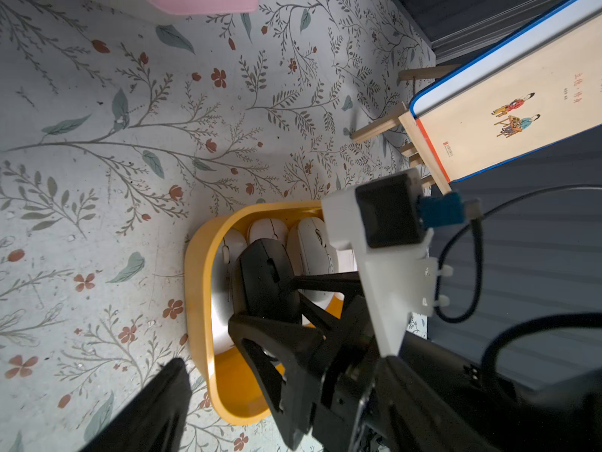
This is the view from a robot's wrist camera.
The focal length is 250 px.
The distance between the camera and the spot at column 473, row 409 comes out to 12 centimetres.
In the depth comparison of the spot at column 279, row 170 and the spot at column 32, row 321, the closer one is the spot at column 32, row 321.
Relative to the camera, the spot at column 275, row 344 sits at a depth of 14 centimetres.
